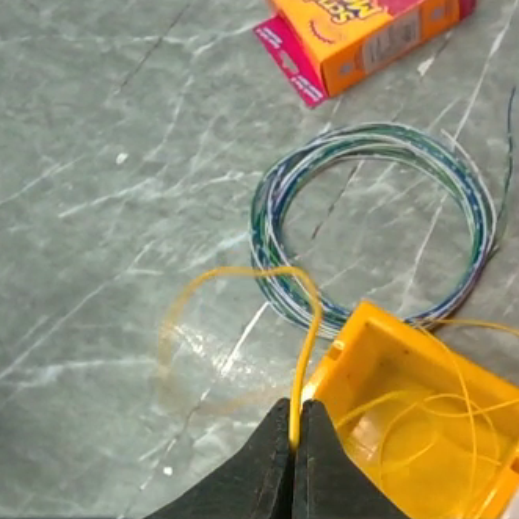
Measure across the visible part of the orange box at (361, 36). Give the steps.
Actual span ~ 14.8 cm
Edge pixels: (256, 36), (435, 36)
Span in pixels = 435 - 256 = 179 px
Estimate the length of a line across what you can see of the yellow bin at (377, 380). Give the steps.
Actual span ~ 11.8 cm
Edge pixels: (318, 367), (517, 483)
Span in pixels = sqrt((517 - 318)**2 + (483 - 367)**2) = 230 px
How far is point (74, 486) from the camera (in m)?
0.42
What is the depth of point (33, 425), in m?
0.44
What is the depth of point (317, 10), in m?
0.46
